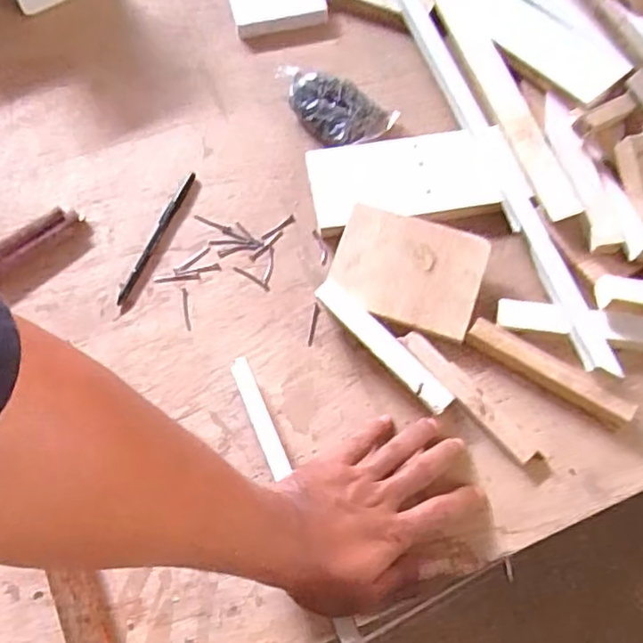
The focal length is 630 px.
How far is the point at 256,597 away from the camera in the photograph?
462mm

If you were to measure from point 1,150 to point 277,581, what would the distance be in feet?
1.62

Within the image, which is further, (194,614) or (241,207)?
(241,207)

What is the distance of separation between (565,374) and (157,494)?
0.35 meters

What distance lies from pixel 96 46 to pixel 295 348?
40.7 centimetres

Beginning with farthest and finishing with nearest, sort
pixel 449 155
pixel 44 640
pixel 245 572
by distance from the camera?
pixel 449 155 > pixel 44 640 > pixel 245 572

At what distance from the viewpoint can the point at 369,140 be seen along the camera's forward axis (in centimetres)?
60.6

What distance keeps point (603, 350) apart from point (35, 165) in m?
0.55

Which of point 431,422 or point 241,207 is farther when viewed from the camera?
point 241,207

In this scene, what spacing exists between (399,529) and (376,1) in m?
0.54

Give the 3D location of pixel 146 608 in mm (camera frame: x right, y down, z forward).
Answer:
(-127, 209, 459)

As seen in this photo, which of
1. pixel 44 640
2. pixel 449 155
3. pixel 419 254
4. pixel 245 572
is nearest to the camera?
pixel 245 572

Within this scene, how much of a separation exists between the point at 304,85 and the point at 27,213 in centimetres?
29.0

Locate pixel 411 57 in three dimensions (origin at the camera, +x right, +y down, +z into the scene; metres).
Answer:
(0.094, -0.276, 0.661)

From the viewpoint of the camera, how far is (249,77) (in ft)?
2.17

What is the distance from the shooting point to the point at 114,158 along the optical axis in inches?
24.52

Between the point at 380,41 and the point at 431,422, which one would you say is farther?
the point at 380,41

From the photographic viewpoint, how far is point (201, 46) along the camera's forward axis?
676mm

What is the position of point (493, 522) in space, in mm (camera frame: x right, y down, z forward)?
(130, 152, 478)

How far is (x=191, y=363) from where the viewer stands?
1.764 feet

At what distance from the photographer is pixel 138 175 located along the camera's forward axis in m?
0.61

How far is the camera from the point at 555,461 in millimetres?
495

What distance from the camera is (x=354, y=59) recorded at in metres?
0.67
